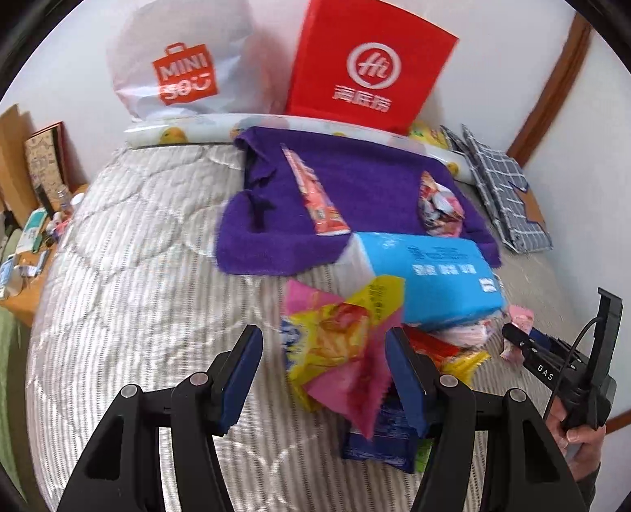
Depth to the point at <252, 318>, please. (Unit: millimetres) About 197mm
What is the true 3D distance from the point at <183, 307> to the point at <398, 322>? (Unit: millimetres) About 167mm
Depth estimate for the point at <124, 257>, please. (Unit: millimetres) About 195mm
quick q: the point at <271, 408> under 300mm from the cam? True or false? True
Between the point at <299, 185> and the point at <398, 322>, which is nearer the lens? The point at <398, 322>
Which is nearer in depth, the point at <248, 75> or the point at <183, 307>? The point at <183, 307>
Distance, the point at <252, 318> to the point at <271, 408>? (Unit: millimetres) About 74mm
